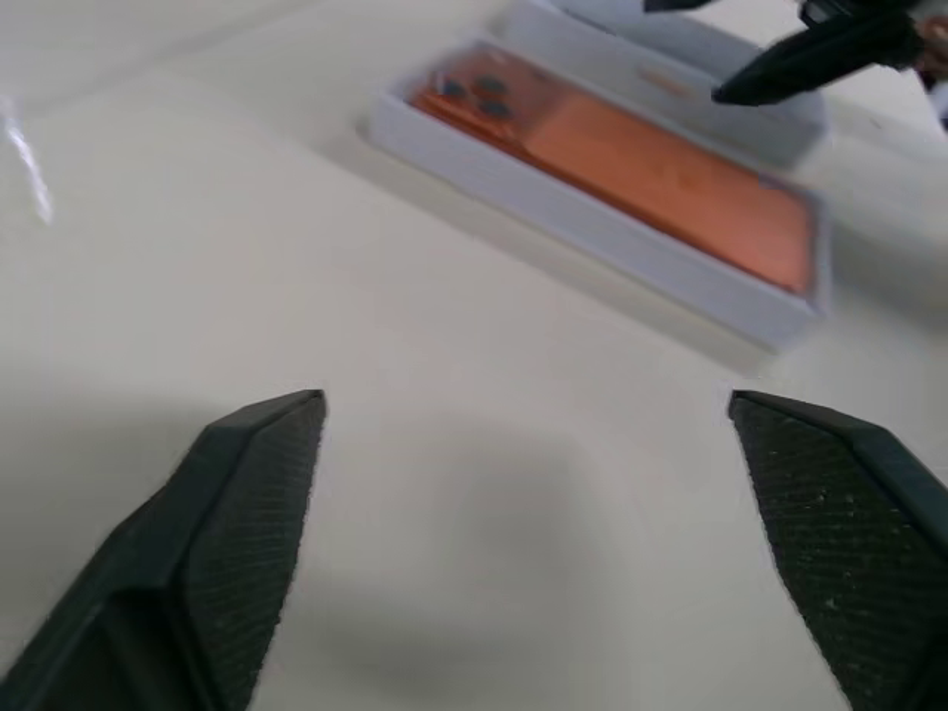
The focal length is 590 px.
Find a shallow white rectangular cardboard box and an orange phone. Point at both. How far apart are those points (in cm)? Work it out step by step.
Shallow white rectangular cardboard box: pixel (768, 314), depth ≈ 20.6 cm
Orange phone: pixel (676, 185), depth ≈ 22.4 cm
Difference across the image ≈ 5.7 cm
Depth difference = 22.4 - 20.6 = 1.8 cm
Straight-line distance = √(difference across the image² + depth difference²) = √(5.7² + 1.8²) = 6.0 cm
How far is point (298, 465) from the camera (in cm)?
8.8
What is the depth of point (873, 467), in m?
0.067
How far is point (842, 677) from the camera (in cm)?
7.1
